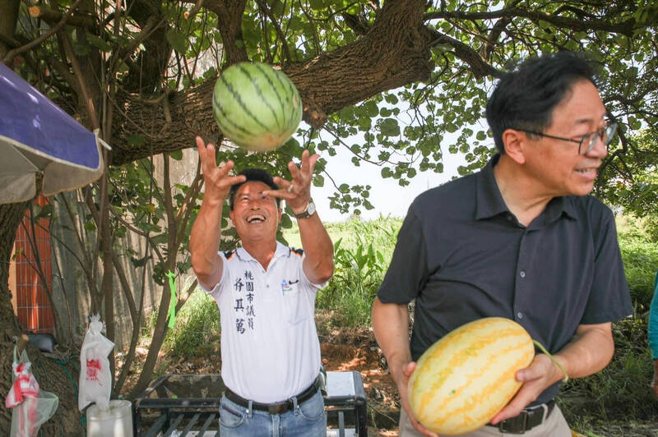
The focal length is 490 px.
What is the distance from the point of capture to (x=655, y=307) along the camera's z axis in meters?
2.95

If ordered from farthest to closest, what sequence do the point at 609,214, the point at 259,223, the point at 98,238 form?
the point at 98,238, the point at 259,223, the point at 609,214

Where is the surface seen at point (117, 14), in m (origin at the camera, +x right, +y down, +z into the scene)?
(-1.41, -1.36, 3.24)

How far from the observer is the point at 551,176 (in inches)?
64.4

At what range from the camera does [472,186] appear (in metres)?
1.87

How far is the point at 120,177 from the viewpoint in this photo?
4.98 metres

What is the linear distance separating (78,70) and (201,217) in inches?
70.5

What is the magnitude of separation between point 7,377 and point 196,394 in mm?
2109

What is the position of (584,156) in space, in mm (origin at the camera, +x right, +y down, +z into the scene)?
(831, -202, 1584)

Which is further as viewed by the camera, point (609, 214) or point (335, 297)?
point (335, 297)

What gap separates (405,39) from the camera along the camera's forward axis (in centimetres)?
319

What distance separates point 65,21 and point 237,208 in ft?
5.31

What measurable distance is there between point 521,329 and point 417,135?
4.01 metres

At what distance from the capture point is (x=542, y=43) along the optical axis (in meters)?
5.24

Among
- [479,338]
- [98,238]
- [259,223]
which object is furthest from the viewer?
[98,238]

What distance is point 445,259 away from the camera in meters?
1.77

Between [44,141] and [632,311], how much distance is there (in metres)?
2.38

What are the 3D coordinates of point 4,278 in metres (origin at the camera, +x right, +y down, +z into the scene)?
(-2.16, 0.40, 3.24)

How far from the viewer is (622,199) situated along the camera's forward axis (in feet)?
20.8

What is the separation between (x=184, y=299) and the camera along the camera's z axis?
4.19 metres

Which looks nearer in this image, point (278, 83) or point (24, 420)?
point (278, 83)

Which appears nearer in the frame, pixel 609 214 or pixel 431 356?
pixel 431 356

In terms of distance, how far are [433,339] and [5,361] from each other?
8.71ft
